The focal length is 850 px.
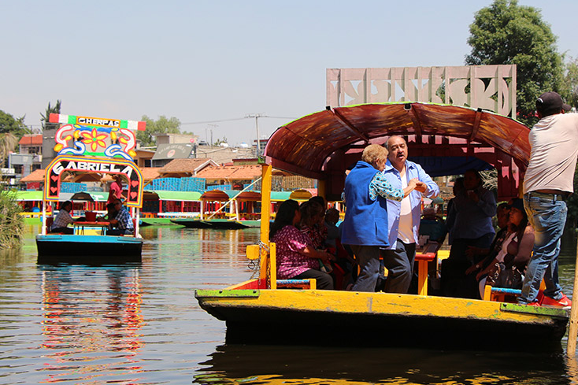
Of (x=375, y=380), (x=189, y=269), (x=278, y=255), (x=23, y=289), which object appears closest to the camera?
(x=375, y=380)

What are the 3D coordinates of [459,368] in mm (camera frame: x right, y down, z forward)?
(1554, 1603, 7767)

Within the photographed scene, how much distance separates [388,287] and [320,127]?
2098 mm

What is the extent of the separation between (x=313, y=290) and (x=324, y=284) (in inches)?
24.4

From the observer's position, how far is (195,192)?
7191cm

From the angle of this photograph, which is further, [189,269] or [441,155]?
[189,269]

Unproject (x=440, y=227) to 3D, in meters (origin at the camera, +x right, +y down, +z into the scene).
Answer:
(1.96, 0.45, 11.01)

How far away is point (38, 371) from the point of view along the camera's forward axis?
7.56m

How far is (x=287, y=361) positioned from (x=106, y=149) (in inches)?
593

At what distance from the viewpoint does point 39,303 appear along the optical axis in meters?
12.6

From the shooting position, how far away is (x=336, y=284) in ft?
33.0

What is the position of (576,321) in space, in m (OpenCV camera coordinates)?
(2.63, 1.18, 7.83)

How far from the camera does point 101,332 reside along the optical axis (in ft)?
32.2

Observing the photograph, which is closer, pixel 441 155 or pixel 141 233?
pixel 441 155

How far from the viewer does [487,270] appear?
9257 millimetres

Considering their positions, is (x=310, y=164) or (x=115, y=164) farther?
(x=115, y=164)

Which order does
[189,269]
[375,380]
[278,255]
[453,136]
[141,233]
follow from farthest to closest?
[141,233] > [189,269] > [453,136] > [278,255] > [375,380]

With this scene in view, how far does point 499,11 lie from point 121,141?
106 ft

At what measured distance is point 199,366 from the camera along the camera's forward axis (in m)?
7.82

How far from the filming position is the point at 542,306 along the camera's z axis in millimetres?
7709

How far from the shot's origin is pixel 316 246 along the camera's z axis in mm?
9097

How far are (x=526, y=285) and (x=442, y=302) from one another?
30.9 inches

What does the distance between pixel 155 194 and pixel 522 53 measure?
32.4 meters
